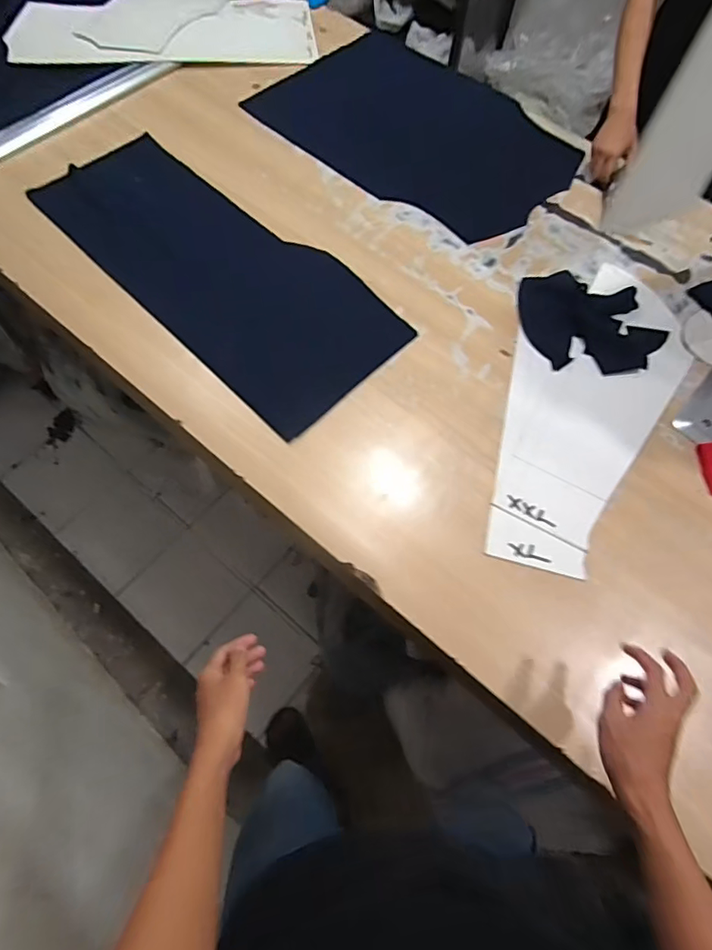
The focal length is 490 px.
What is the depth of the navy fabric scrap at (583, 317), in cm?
97.8
